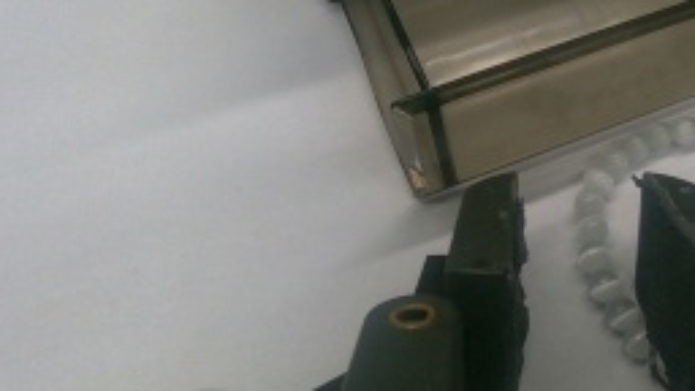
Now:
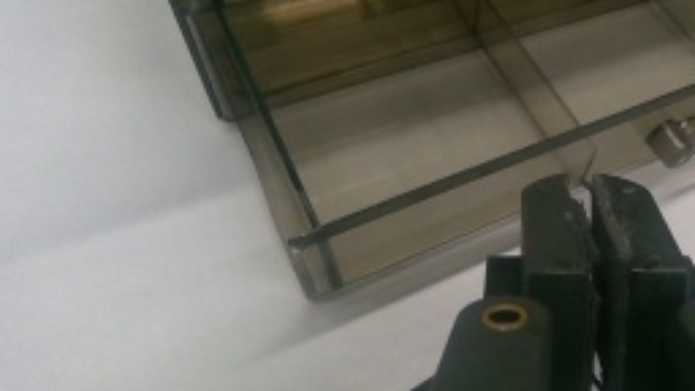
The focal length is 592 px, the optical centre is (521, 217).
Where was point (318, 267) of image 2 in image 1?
[431, 156]
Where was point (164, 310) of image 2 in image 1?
[254, 206]
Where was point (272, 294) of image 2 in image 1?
[373, 192]
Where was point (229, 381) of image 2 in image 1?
[321, 289]
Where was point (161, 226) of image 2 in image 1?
[255, 115]
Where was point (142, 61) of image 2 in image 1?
out of view
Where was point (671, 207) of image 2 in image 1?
out of view
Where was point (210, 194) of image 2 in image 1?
[308, 80]
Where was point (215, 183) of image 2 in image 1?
[315, 69]
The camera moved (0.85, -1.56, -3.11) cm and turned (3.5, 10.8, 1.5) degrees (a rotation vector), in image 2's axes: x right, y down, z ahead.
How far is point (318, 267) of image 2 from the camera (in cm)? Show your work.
Same point in image 1: (431, 156)
Lens distortion: small
Corrected for the turn = (431, 156) rotated by (-3.5, -10.8, -1.5) degrees = (311, 194)
Parallax in y = 194 - 267 = -73 px
Pixels from centre = 194 - 217 = -23 px
Depth = (focal length × move down - pixels from centre × move ahead) / parallax = (592 × (-1.56) - (-23) × (-3.11)) / (-73) = (-923.52 - 71.53) / (-73) = -995.05 / (-73) = 13.6 cm
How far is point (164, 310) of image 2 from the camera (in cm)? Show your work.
Same point in image 1: (254, 206)
Lens distortion: small
Corrected for the turn = (254, 206) rotated by (-3.5, -10.8, -1.5) degrees = (105, 252)
Parallax in x = 105 - 164 = -59 px
Pixels from centre = 105 - 521 = -416 px
Depth = (focal length × move right - pixels from centre × move ahead) / parallax = (592 × 0.85 - (-416) × (-3.11)) / (-59) = (503.2 - 1293.76) / (-59) = -790.56 / (-59) = 13.4 cm
